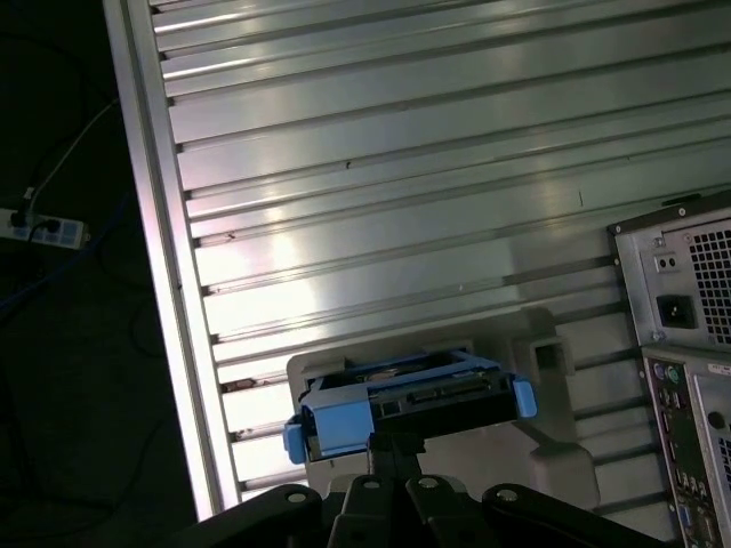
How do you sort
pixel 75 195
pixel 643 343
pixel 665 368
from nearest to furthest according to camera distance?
pixel 665 368 → pixel 643 343 → pixel 75 195

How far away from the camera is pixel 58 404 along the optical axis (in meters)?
1.156

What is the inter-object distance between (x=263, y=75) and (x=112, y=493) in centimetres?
120.2

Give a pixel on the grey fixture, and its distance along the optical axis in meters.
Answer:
(554, 464), 0.222 meters

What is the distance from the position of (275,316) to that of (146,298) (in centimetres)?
95.1

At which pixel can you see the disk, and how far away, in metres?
(401,394), 0.216 metres

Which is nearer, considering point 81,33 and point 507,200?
point 507,200

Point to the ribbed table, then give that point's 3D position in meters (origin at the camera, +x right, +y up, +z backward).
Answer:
(401, 171), at (0.031, 0.090, -0.374)

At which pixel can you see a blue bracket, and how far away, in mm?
(336,424), 207 mm

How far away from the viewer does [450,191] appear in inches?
14.81

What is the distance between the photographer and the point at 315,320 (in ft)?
1.209

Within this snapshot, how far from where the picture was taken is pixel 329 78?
0.377 metres

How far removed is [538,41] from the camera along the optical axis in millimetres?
381

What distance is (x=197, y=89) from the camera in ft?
1.226

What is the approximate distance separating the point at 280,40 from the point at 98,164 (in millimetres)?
1046

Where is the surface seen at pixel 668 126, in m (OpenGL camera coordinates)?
(0.259, 0.131, -0.379)

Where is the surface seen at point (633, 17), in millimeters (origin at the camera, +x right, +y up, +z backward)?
(231, 225, -383)

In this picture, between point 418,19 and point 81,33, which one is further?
point 81,33

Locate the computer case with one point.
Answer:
[685,378]

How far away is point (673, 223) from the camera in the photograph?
1.040 ft

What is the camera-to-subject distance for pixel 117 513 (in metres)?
1.154

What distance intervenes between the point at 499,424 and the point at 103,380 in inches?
47.95
